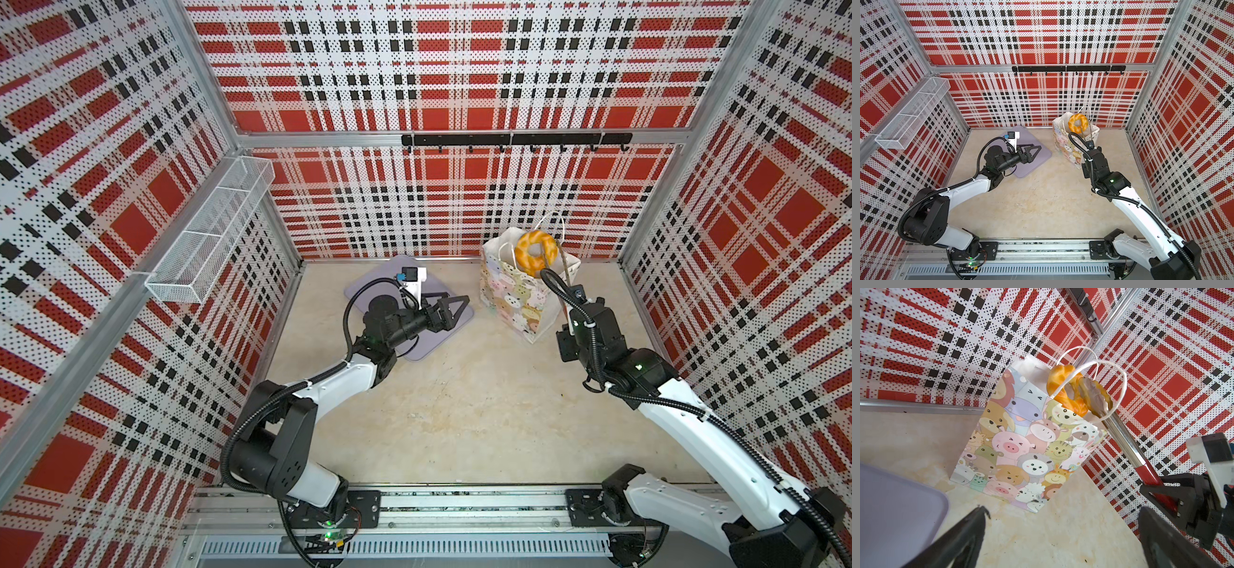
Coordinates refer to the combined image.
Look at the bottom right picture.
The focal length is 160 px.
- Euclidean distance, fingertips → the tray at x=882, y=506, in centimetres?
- 31.0 cm.
